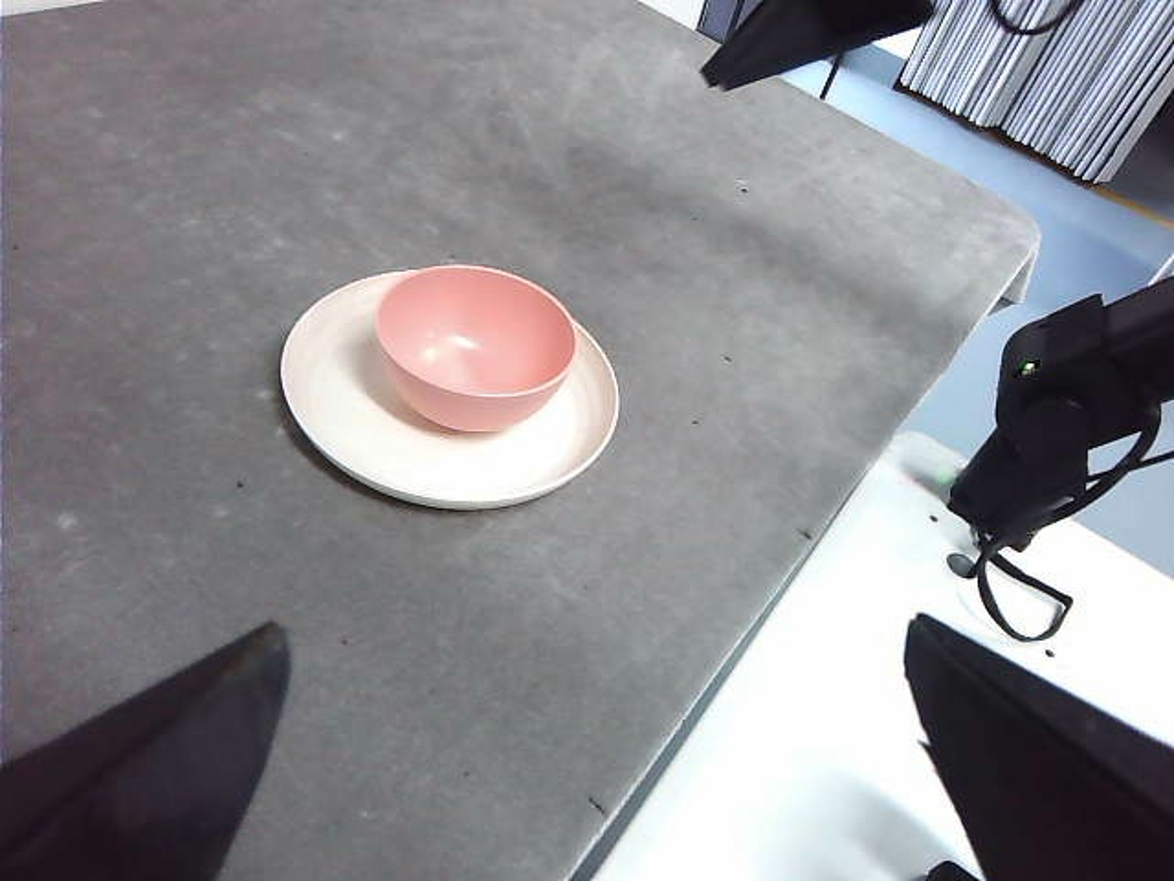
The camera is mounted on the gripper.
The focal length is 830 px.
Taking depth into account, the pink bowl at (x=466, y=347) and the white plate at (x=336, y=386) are 0.09 metres apart.
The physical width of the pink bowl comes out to 0.11 metres.
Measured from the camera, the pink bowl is 0.55 metres away.
